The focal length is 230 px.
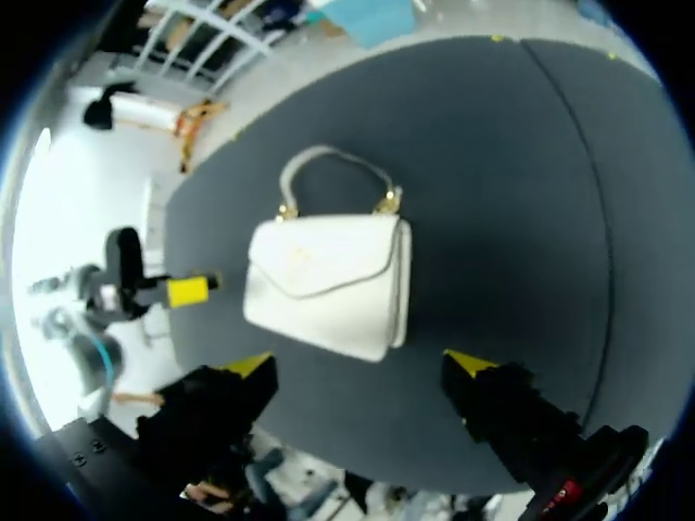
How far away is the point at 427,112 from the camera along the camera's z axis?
0.735 ft

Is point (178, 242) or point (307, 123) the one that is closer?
point (307, 123)

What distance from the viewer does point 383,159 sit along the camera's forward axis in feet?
0.828

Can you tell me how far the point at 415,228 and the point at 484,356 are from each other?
154 millimetres

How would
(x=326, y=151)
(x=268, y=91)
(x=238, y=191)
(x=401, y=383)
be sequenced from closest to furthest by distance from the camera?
(x=401, y=383) < (x=326, y=151) < (x=238, y=191) < (x=268, y=91)

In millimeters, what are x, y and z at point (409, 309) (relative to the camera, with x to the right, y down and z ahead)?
(54, 42, 240)

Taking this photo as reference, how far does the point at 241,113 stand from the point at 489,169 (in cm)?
249.7

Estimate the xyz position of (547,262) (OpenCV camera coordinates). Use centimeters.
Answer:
(18.3, -0.8, 17.0)

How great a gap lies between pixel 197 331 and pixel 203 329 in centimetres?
5.8

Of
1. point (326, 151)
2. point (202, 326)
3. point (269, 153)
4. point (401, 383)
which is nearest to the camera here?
point (401, 383)

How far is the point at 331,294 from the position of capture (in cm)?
21.7

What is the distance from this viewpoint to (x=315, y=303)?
0.226 metres

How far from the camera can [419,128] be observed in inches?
9.06

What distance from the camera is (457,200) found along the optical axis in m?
0.214

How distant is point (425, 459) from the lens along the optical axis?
0.736ft

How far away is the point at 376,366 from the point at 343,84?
0.413 metres

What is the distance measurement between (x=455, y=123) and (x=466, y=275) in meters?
0.173

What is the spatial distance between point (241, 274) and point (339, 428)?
1.019 feet

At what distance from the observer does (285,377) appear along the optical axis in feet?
1.106

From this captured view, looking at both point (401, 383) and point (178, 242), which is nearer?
point (401, 383)

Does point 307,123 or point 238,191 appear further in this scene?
point 238,191

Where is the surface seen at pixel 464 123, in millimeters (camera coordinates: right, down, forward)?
(119, -167, 204)

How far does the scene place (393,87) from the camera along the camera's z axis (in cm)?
24.3
